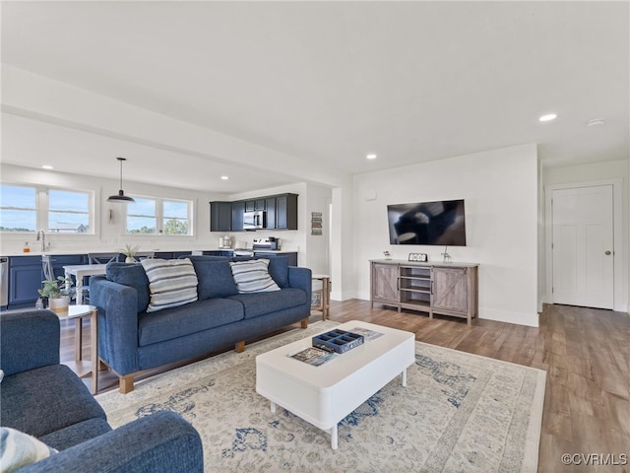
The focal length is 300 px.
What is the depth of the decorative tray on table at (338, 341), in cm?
207.6
